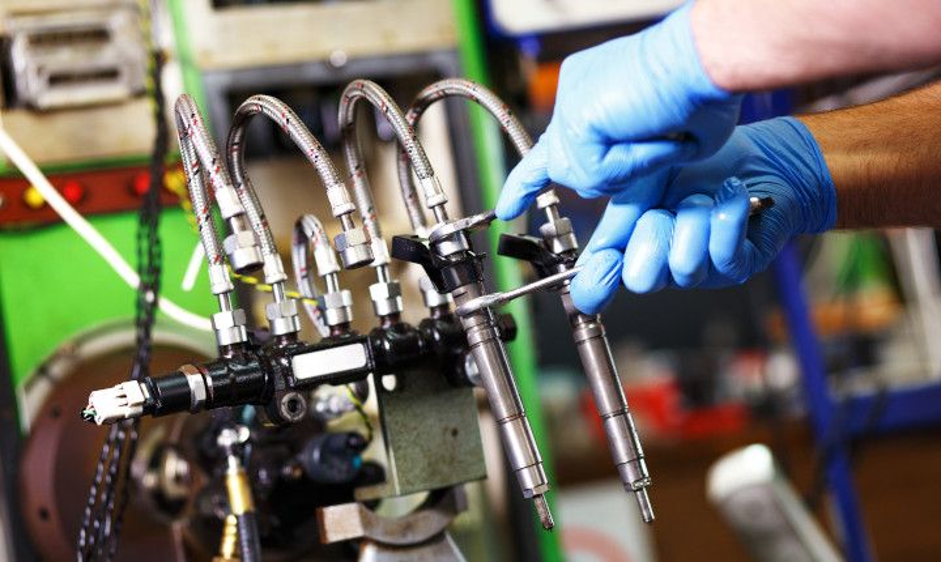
Operator: Can you estimate how far the electrical connector near [118, 403] is from the blue nitrile glove near [710, 217], in meters? Use a full sentence.
Robot: The distance separating the blue nitrile glove near [710, 217] and the electrical connector near [118, 403] is roughly 0.362 meters.
Operator: closest to cam between the metal plate near [428, 435] and the surface at [175, 477]? Use a full sentence.
Robot: For the metal plate near [428, 435] versus the surface at [175, 477], closer to the camera is the metal plate near [428, 435].
Operator: Estimate the camera's range to the blue nitrile glove near [710, 217]. [meters] Use a full sentence.
Robot: Seen from the camera, the blue nitrile glove near [710, 217] lies at a depth of 0.850 meters.
